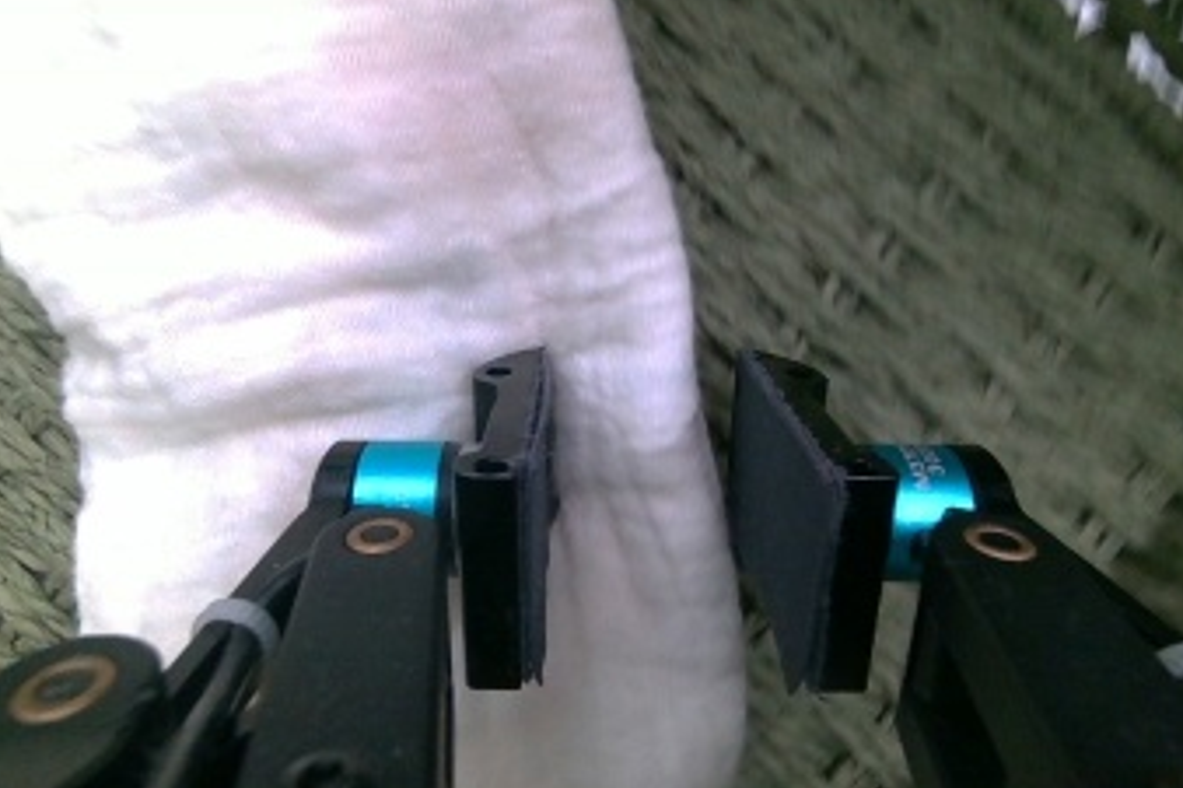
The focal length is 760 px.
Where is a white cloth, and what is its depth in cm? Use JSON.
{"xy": [306, 159], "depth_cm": 9.4}
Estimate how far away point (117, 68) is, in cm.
9.4
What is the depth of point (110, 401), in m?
0.10
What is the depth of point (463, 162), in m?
0.10
